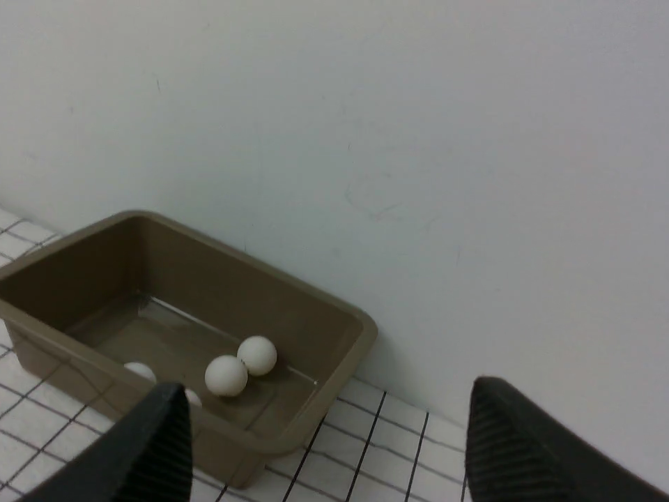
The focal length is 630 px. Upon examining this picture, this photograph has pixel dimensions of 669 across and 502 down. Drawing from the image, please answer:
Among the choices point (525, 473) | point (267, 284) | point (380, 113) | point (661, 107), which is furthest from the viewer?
point (267, 284)

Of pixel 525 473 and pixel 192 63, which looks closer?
pixel 525 473

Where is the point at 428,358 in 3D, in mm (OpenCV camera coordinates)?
(96, 109, 644)

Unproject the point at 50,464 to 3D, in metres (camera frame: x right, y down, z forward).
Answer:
(-0.223, 0.168, 0.488)

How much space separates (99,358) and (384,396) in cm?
31.3

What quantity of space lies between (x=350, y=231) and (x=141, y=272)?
245mm

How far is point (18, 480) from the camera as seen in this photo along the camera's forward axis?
0.47 m

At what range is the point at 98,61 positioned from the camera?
646 mm

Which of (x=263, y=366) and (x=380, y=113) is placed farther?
(x=263, y=366)

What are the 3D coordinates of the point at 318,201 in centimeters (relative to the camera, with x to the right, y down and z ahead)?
(-1.6, -4.8, 62.0)

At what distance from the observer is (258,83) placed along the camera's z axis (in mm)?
593

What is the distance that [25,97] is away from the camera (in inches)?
27.55

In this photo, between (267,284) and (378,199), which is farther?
(267,284)

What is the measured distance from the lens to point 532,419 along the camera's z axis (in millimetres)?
98

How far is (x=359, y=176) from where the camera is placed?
23.34 inches

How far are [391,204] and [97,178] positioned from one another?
344 mm

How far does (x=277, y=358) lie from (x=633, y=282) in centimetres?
34.6

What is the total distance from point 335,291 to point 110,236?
239 mm

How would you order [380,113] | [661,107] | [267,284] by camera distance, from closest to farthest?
[661,107], [380,113], [267,284]

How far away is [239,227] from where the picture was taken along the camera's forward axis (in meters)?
0.67

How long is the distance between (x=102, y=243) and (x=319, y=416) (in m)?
0.30

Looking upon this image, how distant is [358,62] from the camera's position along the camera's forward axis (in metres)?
0.55

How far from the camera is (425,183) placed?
1.877ft
